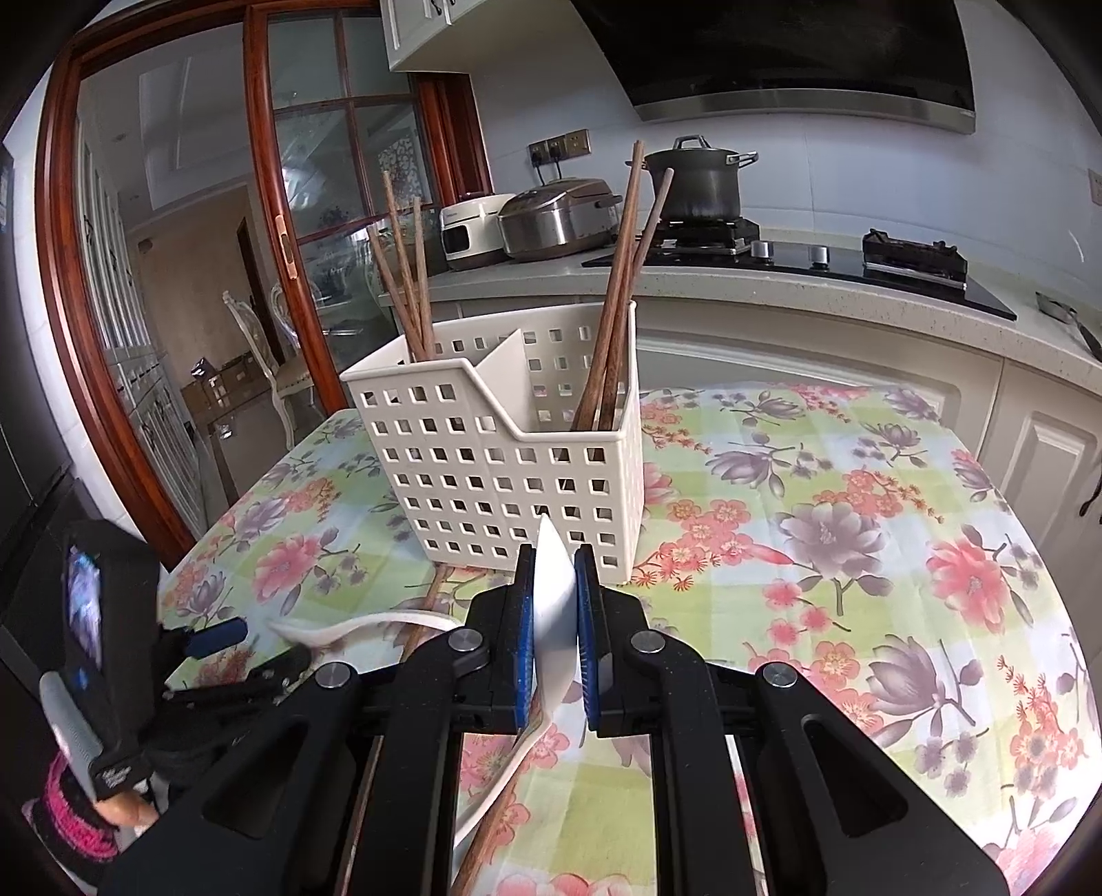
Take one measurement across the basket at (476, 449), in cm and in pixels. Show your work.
True size ≈ 16.1 cm
Opposite edges: (486, 315), (499, 568)
Apparent size = √((499 - 486)² + (568 - 315)²) = 253 px
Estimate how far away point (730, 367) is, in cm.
63.9
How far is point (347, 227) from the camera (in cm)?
120.6
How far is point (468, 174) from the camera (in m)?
1.397
